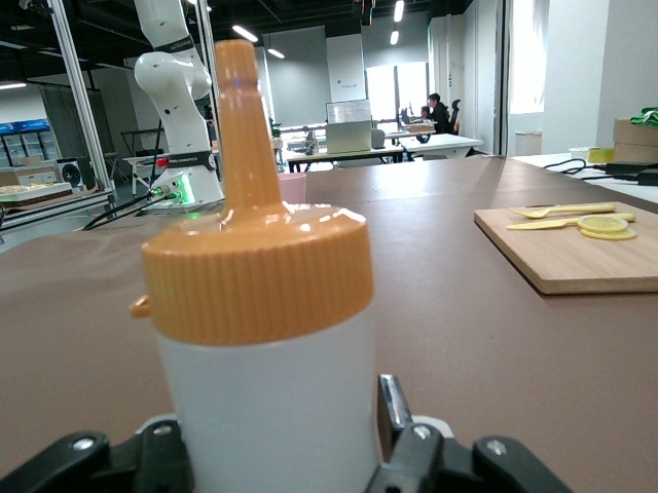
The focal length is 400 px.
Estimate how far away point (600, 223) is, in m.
0.524
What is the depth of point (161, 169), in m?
1.107
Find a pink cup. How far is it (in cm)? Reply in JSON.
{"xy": [291, 184], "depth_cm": 51.1}
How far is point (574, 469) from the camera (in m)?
0.201
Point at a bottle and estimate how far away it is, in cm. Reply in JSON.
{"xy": [257, 302], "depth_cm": 8.1}
